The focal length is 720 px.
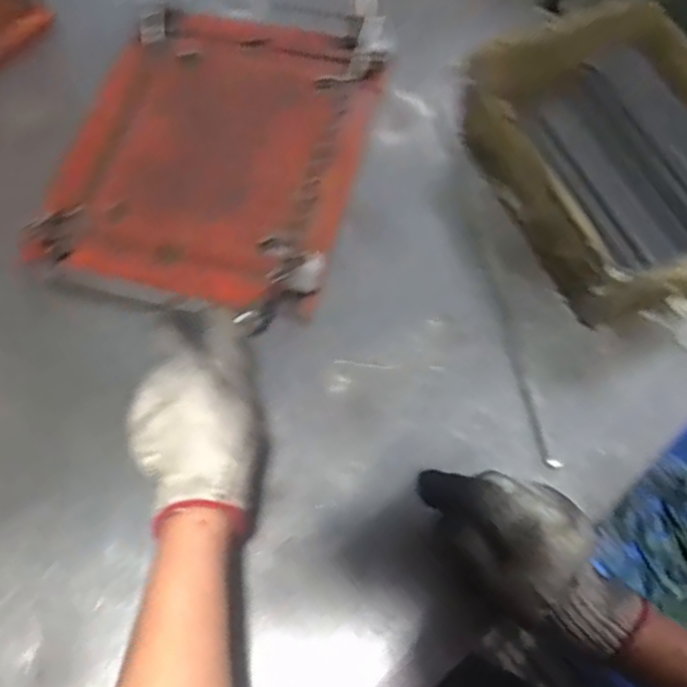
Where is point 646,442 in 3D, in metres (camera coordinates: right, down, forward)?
(0.220, 0.073, 0.530)

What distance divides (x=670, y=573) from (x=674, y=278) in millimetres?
798

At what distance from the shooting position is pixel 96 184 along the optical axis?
24.56 inches

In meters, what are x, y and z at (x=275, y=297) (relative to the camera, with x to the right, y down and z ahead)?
(-0.054, -0.035, 0.569)

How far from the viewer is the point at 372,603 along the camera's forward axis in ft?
1.547

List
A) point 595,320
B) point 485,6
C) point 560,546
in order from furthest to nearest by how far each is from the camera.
point 485,6 → point 595,320 → point 560,546

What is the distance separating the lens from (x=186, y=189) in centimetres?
60.9

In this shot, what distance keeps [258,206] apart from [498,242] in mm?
197

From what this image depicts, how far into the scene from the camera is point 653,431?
534 mm

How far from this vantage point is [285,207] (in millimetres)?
604

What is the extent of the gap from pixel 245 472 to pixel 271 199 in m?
0.273

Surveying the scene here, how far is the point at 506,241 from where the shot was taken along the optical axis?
0.597 m

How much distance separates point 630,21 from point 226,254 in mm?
390

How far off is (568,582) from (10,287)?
485 millimetres

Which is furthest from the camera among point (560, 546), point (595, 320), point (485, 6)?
point (485, 6)

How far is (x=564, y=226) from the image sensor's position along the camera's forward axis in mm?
543

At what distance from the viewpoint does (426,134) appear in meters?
0.611

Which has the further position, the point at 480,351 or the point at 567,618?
the point at 480,351

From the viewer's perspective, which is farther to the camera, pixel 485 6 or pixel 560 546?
pixel 485 6

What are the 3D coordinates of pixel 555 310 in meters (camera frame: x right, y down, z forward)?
(0.168, -0.025, 0.586)

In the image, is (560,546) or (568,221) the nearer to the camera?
(560,546)

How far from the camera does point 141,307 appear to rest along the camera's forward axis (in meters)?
0.558

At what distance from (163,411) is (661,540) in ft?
3.325
